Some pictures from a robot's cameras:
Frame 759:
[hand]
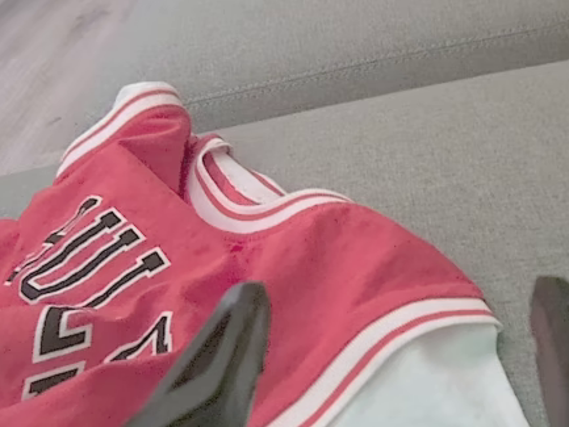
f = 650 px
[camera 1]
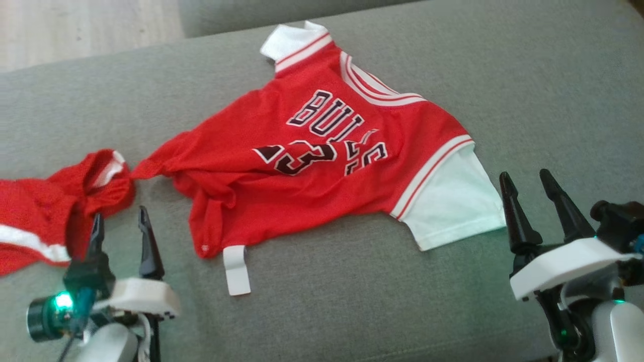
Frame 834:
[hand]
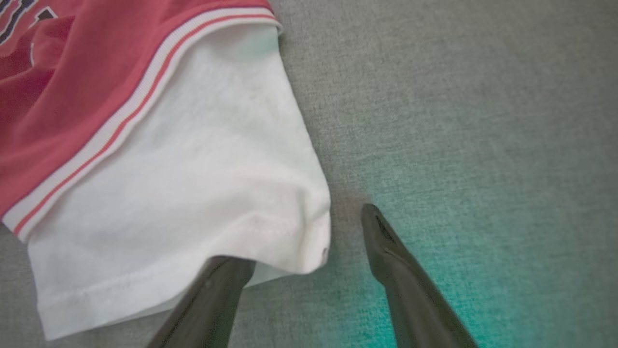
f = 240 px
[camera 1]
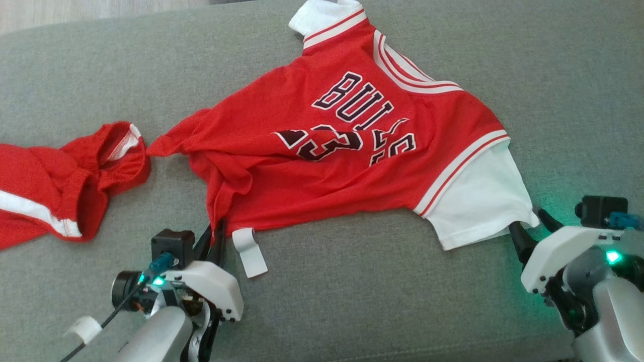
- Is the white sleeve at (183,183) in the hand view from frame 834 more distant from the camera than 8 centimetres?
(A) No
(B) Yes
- B
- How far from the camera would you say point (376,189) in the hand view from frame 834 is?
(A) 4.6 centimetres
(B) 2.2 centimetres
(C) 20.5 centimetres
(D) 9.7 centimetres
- D
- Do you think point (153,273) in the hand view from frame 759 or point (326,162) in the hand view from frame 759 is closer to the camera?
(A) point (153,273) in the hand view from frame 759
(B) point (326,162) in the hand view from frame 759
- A
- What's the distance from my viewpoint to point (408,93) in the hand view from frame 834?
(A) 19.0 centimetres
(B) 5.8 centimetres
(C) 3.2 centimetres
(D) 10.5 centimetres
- D
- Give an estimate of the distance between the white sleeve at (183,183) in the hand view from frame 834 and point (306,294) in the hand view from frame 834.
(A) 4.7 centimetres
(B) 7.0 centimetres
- B
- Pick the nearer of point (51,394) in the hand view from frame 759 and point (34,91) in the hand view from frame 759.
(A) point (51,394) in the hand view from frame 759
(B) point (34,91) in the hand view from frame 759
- A
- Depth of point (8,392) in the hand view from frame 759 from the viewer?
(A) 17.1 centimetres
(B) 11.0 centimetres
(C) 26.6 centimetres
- C
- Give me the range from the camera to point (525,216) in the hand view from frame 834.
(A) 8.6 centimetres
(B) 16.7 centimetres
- A
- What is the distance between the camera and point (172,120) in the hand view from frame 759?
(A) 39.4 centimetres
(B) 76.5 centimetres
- A
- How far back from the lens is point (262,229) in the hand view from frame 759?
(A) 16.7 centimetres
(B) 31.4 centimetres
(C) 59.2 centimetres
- B
